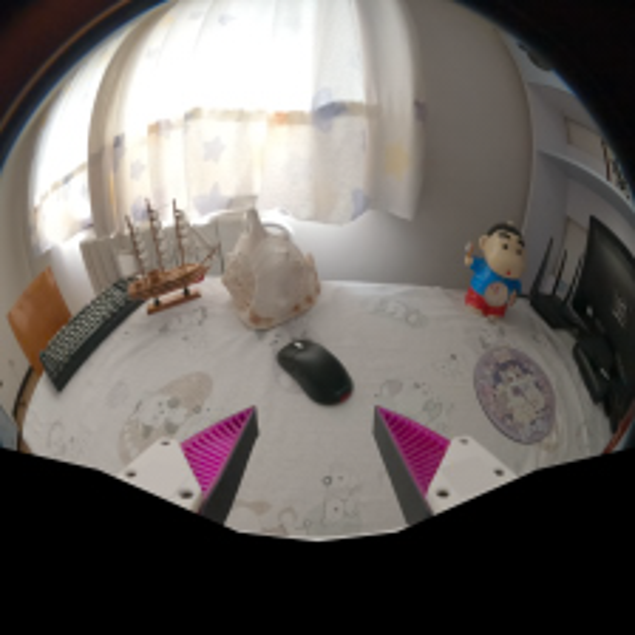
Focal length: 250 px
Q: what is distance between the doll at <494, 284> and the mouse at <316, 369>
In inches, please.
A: 17.1
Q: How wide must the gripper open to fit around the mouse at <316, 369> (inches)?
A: 2.4
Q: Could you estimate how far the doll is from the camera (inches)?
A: 17.5
